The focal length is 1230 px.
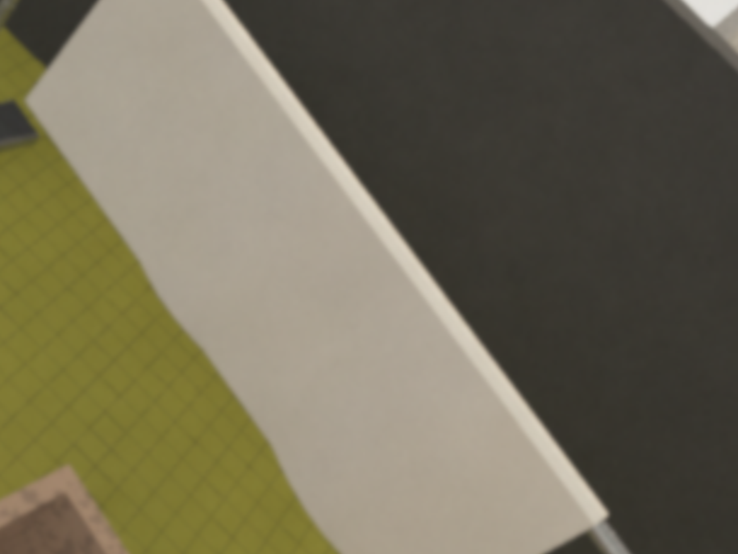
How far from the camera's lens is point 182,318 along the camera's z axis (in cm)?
58.1

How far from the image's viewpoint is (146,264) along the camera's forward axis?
0.587 metres

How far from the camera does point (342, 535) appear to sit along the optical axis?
22.09 inches

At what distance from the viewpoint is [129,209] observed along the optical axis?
58.5cm

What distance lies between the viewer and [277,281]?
0.551m

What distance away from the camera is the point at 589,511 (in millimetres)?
502
